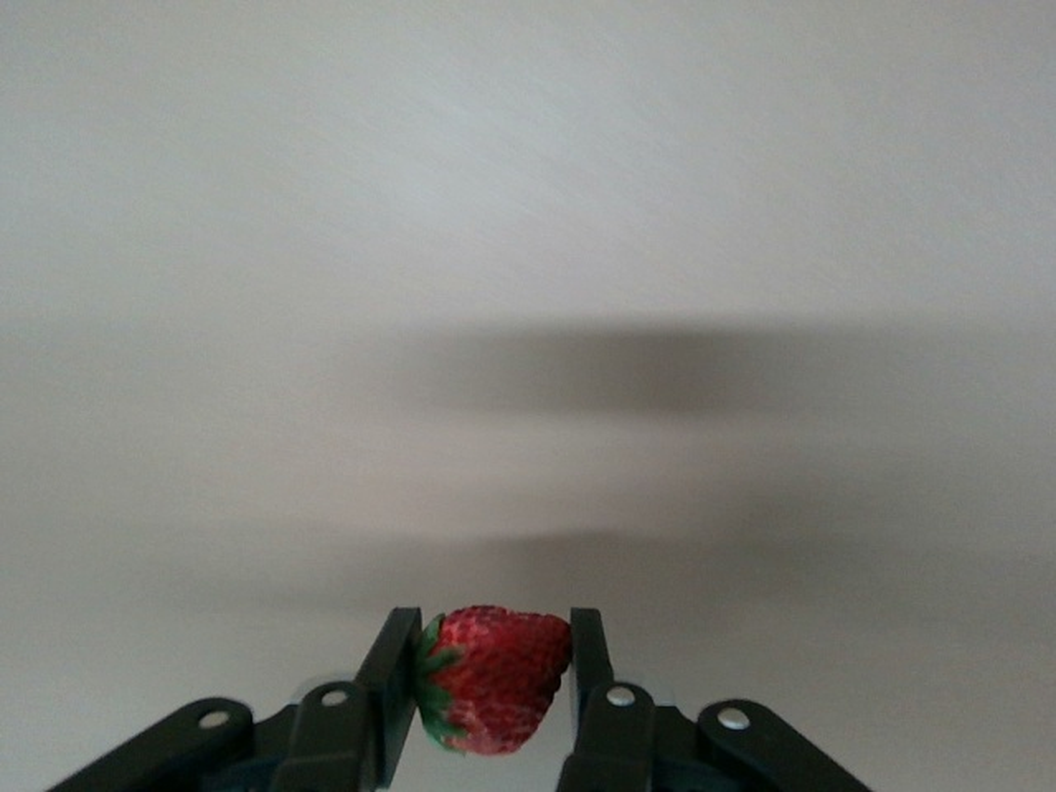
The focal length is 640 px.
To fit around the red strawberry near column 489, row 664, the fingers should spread 1.2 in.
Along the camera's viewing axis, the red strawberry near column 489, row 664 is 5.2 in out.
